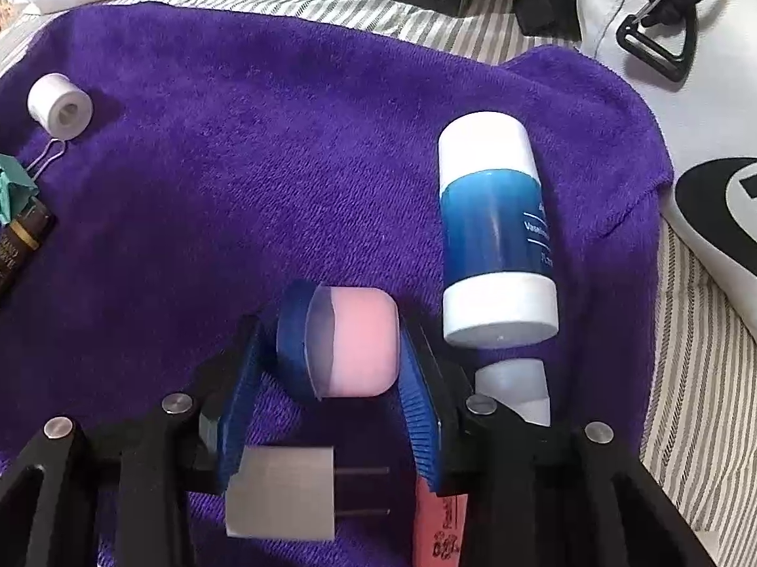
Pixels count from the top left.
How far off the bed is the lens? about 13.1 centimetres
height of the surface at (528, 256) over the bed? about 3.3 centimetres
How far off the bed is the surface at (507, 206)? about 3.3 centimetres
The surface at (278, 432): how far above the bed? about 0.0 centimetres
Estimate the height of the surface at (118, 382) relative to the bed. about 0.0 centimetres
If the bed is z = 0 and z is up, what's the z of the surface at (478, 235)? about 3.2 centimetres
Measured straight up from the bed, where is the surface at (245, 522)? about 2.6 centimetres
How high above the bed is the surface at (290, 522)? about 2.5 centimetres
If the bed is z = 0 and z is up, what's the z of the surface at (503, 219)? about 3.3 centimetres
